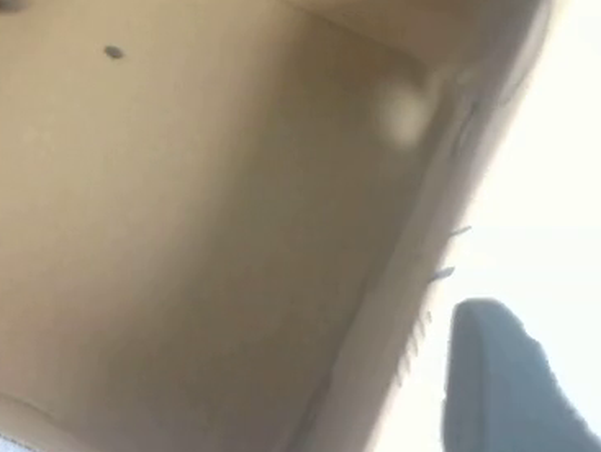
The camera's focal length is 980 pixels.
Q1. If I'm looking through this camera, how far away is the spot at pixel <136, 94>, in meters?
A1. Maybe 0.414m.

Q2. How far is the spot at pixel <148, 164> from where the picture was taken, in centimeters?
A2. 40.9cm, roughly.

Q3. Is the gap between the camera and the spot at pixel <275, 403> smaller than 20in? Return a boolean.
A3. true

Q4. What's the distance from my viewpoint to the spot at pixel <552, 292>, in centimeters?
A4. About 42.3cm from the camera.

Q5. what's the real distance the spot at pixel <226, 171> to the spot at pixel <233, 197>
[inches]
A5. 0.5in

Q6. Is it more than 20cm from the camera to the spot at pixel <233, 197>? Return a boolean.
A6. true

